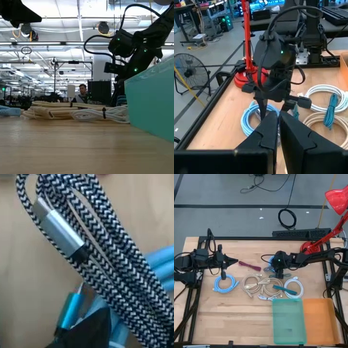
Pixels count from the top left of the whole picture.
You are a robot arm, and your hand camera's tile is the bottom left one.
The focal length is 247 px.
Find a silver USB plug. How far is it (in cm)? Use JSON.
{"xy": [59, 232], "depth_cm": 8.7}
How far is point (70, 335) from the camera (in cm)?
7.6
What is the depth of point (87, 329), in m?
0.080
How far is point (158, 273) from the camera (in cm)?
11.9
